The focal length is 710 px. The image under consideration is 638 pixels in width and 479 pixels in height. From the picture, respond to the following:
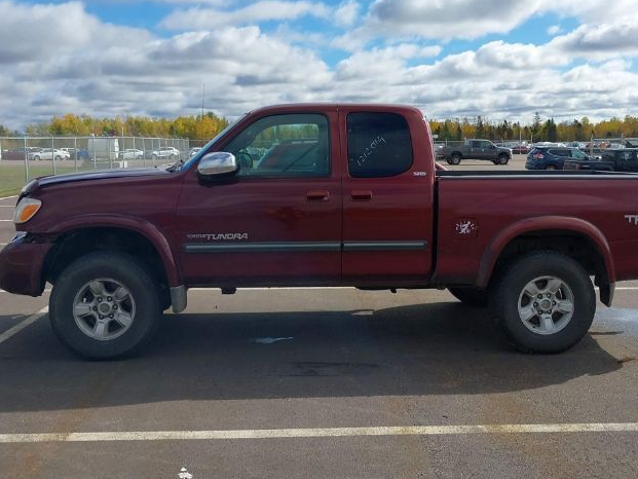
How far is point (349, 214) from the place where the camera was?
5628 mm

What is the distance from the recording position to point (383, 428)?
14.5 ft

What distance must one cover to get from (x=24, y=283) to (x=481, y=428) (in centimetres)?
371

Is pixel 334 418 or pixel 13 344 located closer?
pixel 334 418

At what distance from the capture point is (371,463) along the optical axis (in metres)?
3.94

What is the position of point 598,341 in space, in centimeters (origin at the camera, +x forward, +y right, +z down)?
(626, 249, 91)

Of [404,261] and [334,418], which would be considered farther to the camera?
[404,261]

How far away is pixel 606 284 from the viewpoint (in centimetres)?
584

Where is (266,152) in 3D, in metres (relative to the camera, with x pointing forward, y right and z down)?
(5.75, -0.42, -0.70)

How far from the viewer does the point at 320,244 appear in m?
5.66

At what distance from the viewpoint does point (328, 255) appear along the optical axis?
5685mm

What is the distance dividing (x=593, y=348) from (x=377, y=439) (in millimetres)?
2703

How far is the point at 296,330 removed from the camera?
22.1ft

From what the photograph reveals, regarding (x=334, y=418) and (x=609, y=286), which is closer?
(x=334, y=418)

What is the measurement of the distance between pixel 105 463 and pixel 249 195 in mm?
2338

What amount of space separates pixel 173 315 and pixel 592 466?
481 centimetres

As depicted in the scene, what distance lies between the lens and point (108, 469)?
392cm

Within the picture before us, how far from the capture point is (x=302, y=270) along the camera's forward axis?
18.8 ft

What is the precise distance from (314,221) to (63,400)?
221 centimetres

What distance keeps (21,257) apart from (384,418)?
318 cm

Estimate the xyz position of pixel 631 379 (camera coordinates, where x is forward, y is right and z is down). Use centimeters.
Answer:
(524, 233, 104)
